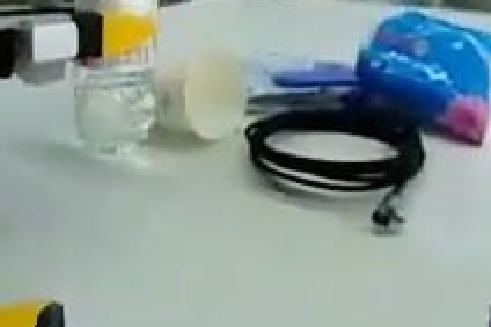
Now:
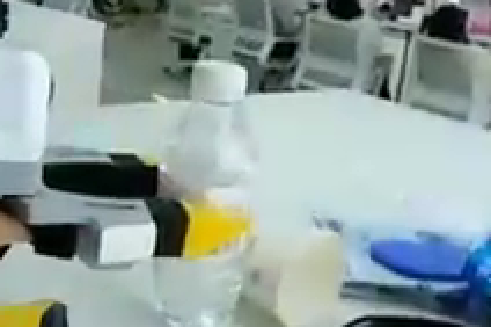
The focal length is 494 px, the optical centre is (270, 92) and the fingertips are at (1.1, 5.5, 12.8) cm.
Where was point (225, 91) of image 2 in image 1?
out of view
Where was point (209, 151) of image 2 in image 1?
out of view
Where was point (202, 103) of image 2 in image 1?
out of view
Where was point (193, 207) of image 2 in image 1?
[106, 12]
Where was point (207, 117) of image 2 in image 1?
out of view
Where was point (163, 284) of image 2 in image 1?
[83, 120]
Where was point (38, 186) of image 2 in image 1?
out of view
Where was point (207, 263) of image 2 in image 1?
[123, 75]
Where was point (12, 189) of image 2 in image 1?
out of view
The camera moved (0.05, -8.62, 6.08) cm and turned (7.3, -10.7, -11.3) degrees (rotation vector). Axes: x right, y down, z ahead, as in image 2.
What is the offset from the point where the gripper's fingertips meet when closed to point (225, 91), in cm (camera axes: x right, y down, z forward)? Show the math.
Same point in image 1: out of view, so can't triangulate
Depth ≈ 28.2 cm
Right of the camera = (x - centre x) × depth / focal length = (225 - 270) × 28.2 / 494 = -2.6 cm
Down from the camera = (y - centre y) × depth / focal length = (91 - 92) × 28.2 / 494 = -0.1 cm
From the fingertips = (right, down, depth) - fingertips = (-2.6, -0.1, 28.2) - (1.1, 5.5, 12.8) = (-3.7, -5.6, 15.4) cm
Would the fingertips close on that exact spot? no
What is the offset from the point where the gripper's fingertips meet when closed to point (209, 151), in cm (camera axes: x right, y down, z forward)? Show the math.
Same point in image 1: out of view, so can't triangulate
Depth ≈ 27.9 cm
Right of the camera = (x - centre x) × depth / focal length = (209 - 270) × 27.9 / 494 = -3.4 cm
Down from the camera = (y - centre y) × depth / focal length = (151 - 92) × 27.9 / 494 = 3.3 cm
From the fingertips = (right, down, depth) - fingertips = (-3.4, 3.3, 27.9) - (1.1, 5.5, 12.8) = (-4.5, -2.2, 15.1) cm
Would the fingertips close on that exact spot? no
